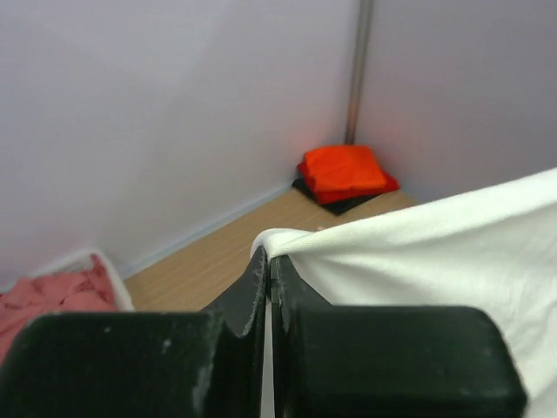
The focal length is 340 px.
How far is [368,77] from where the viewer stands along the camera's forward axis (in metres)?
1.017

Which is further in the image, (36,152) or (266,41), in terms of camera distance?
(266,41)

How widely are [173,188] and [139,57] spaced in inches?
12.38

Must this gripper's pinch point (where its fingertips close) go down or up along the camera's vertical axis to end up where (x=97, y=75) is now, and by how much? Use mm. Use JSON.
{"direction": "up", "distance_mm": 263}

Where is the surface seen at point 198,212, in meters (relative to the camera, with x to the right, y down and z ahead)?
(-0.222, 0.005, 0.943)

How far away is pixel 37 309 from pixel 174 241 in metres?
0.363

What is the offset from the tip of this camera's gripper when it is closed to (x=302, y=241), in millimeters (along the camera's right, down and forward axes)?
(13, -5, -5)

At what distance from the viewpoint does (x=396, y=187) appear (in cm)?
105.9

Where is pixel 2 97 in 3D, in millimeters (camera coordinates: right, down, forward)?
(-444, -182, 541)

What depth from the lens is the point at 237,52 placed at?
29.98 inches

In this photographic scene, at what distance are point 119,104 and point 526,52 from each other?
0.811 metres

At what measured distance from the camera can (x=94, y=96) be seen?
2.052ft

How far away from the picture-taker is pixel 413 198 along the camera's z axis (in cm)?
103.5

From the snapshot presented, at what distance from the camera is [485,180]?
2.821ft

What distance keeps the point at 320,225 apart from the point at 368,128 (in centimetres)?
38.3

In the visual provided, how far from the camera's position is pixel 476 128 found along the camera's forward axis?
2.694 ft

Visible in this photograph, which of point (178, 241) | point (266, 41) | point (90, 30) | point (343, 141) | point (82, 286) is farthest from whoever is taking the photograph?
point (343, 141)

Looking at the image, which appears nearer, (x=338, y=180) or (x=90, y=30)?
(x=90, y=30)

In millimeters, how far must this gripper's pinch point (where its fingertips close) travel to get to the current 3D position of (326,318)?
116

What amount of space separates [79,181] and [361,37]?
0.812 metres

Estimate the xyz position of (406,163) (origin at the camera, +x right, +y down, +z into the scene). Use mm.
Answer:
(389, -145, 1040)

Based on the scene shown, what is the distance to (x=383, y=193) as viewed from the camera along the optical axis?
3.456ft

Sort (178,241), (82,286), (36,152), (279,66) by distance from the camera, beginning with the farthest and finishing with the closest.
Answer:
1. (178,241)
2. (279,66)
3. (82,286)
4. (36,152)

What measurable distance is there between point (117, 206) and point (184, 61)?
35.3 centimetres

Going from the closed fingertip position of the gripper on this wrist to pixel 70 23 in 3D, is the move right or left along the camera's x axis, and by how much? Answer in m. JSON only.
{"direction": "left", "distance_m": 0.334}

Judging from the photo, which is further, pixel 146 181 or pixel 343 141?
pixel 343 141

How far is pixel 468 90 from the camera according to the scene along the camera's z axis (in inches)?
31.38
